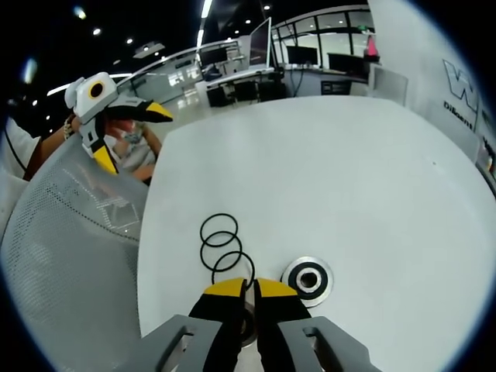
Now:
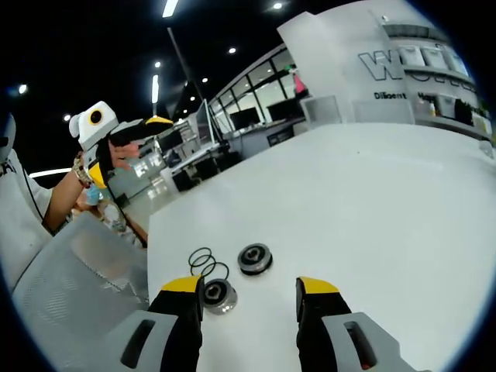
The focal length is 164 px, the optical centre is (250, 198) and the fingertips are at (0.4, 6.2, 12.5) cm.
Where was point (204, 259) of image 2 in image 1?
[224, 238]
